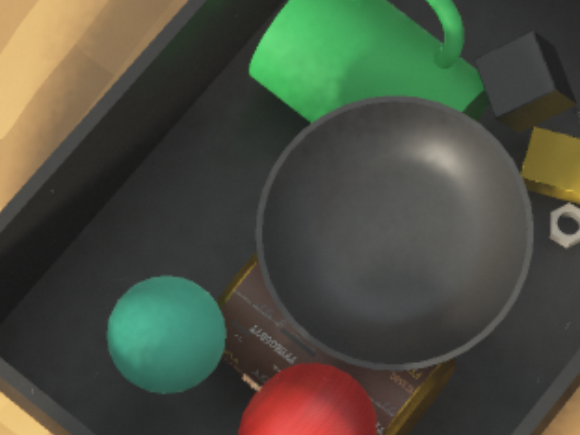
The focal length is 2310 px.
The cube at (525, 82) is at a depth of 114.8 centimeters.
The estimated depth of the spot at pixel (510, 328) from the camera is 120.1 centimeters.
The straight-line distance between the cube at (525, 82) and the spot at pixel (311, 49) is 11.0 centimeters.
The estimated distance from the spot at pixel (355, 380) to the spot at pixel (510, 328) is 11.6 centimeters.
